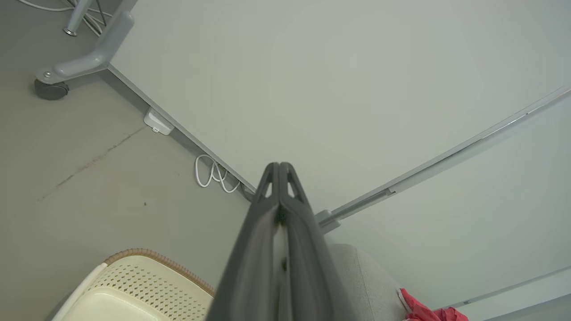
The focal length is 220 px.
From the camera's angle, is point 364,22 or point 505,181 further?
point 505,181

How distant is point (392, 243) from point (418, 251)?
15.0 cm

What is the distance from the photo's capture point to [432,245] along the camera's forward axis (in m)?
1.026

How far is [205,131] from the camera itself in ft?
2.480

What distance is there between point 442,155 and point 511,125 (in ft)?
0.726

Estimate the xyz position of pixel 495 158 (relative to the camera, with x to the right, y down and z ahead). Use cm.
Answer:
(76.3, 1.9, 76.0)

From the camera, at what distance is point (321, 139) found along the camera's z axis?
75.6cm

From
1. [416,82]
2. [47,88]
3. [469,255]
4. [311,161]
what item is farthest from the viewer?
[469,255]

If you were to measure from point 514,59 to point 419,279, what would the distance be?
3.748 ft

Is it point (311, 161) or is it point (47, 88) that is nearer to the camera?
point (47, 88)

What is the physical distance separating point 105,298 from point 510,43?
3.771 ft

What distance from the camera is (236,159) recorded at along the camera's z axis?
32.01 inches

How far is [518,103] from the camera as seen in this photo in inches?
25.81

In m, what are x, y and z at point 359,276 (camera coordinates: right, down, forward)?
(0.203, 0.336, 0.589)

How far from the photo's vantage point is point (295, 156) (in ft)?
2.610

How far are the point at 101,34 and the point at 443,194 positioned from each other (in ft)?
4.249

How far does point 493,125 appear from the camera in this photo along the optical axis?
70.1cm

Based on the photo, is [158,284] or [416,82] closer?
[158,284]

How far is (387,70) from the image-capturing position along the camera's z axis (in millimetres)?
630

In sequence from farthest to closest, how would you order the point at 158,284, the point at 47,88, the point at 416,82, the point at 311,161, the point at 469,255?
the point at 469,255, the point at 311,161, the point at 416,82, the point at 47,88, the point at 158,284

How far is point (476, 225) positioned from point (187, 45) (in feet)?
4.388

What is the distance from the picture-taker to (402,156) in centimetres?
78.2

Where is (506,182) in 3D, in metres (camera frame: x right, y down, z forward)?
(0.859, 0.111, 0.810)
